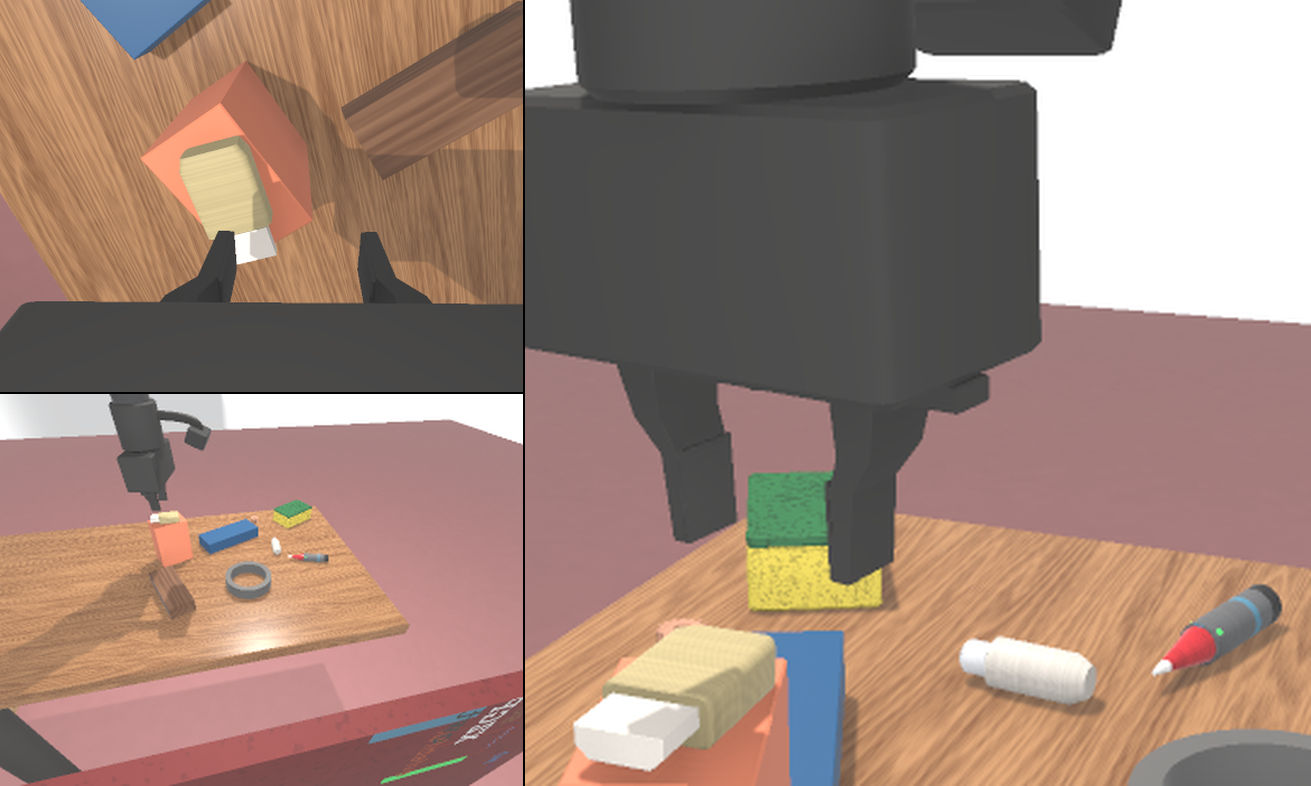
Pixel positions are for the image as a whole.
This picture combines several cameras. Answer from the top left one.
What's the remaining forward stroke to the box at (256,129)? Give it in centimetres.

About 7.1cm

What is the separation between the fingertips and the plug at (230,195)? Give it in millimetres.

About 46mm

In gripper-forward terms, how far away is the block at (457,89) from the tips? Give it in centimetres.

About 12.6cm

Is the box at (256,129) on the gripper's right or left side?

Left

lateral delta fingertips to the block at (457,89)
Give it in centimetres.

9.7cm to the right

